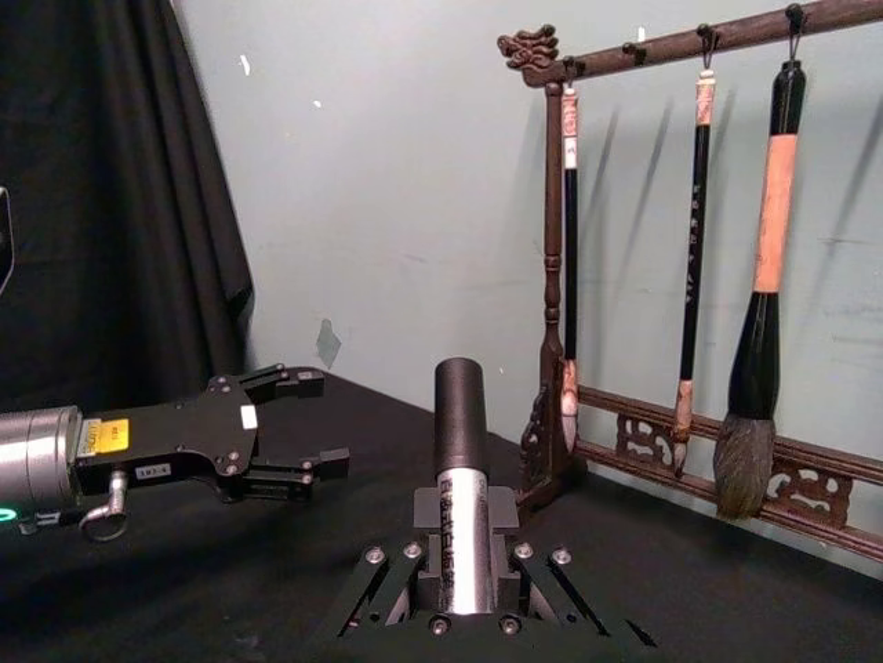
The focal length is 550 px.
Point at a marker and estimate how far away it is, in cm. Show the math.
Location: (461, 477)
Endpoints: (437, 487), (487, 486)
Size in the image = √((487 - 437)² + (487 - 486)²) = 50 px
Physical size ≈ 1.4 cm
Depth = focal length · physical size / size in the image = 550 · 1.4 / 50 = 15.4 cm
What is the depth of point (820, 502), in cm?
32.0
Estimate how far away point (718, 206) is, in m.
0.371
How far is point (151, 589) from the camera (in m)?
0.384
